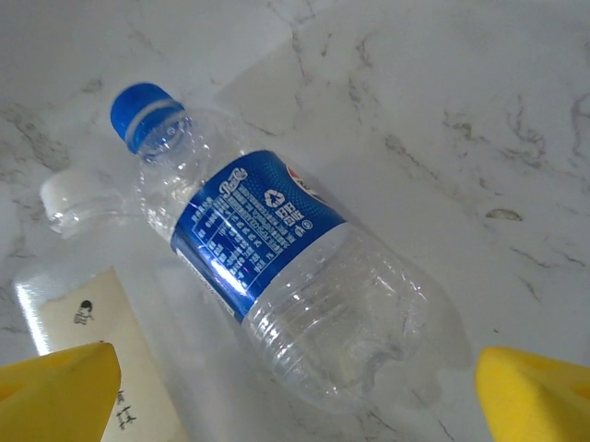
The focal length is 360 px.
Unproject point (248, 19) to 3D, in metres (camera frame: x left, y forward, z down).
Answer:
(0.025, 0.192, -0.109)

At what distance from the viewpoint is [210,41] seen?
195 millimetres

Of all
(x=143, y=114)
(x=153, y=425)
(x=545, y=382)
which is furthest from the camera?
(x=143, y=114)

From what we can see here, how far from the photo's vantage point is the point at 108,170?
195 mm

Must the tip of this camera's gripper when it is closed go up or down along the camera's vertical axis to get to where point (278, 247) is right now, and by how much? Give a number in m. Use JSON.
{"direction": "up", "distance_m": 0.029}

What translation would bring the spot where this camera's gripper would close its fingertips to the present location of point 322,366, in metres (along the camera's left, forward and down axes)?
(-0.008, 0.024, 0.010)

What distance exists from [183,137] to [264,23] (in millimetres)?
98

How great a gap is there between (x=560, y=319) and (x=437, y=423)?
6.8 cm

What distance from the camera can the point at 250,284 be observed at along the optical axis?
0.116 m

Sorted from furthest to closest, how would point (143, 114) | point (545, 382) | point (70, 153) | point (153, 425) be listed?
point (70, 153), point (143, 114), point (153, 425), point (545, 382)

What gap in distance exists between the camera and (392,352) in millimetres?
119

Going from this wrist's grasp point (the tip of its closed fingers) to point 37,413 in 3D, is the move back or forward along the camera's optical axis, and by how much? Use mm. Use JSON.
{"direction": "back", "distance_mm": 27}

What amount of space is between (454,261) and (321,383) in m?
0.083

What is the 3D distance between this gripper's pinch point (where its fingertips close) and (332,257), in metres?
0.035

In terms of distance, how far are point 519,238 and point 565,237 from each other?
18mm

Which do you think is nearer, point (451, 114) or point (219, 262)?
point (219, 262)

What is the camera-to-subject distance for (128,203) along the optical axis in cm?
19.1

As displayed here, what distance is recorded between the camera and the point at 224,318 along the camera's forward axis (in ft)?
0.572

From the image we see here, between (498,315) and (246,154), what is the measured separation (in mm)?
125

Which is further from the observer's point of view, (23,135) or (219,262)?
(23,135)

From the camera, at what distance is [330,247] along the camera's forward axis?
115 millimetres

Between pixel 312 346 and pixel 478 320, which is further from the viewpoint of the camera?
pixel 478 320

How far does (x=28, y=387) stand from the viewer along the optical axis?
0.221 feet

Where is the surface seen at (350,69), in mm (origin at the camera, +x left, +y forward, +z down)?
(-28, 180, -77)

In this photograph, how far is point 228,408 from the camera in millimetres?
169

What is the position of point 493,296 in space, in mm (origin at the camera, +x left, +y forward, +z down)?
(-86, 156, 32)

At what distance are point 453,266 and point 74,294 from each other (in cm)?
15.1
